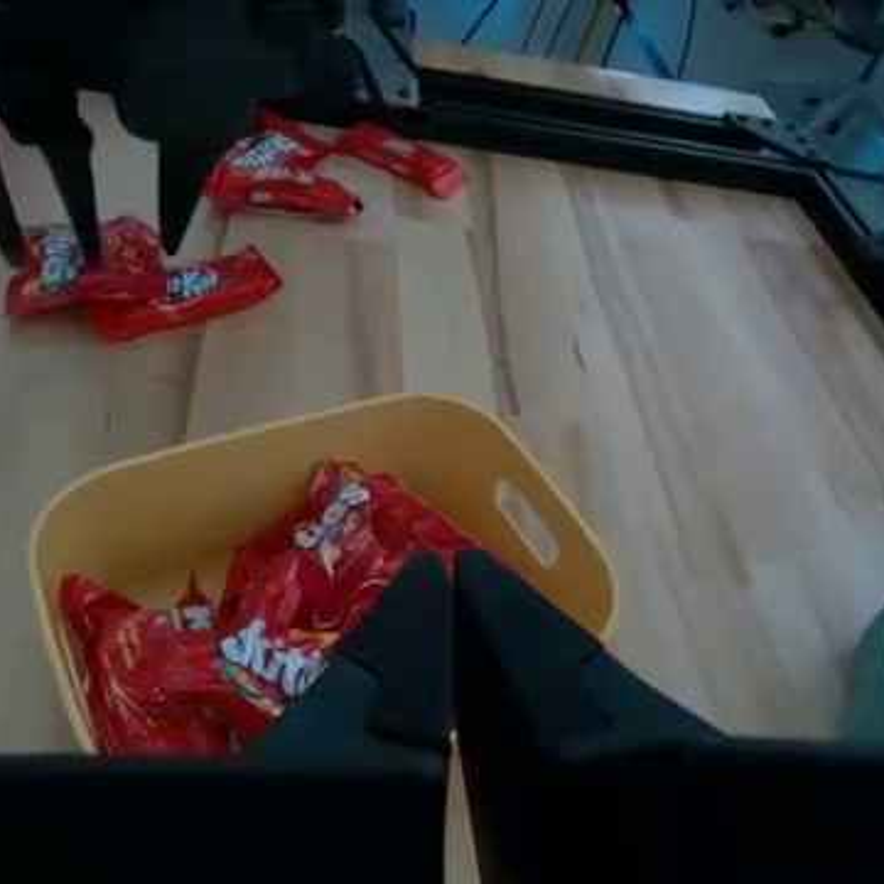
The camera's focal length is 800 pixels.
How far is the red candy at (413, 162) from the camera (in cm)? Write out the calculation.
Real size ≈ 8.1 cm
Edges: (348, 132), (461, 185)
Size in pixels = √((461 − 348)² + (185 − 132)²) = 125 px
Distance = focal length × real size ÷ size in pixels = 800 × 8.1 ÷ 125 = 51.8 cm
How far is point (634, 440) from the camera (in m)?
0.365
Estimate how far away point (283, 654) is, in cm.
22.6
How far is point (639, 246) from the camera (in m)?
0.483
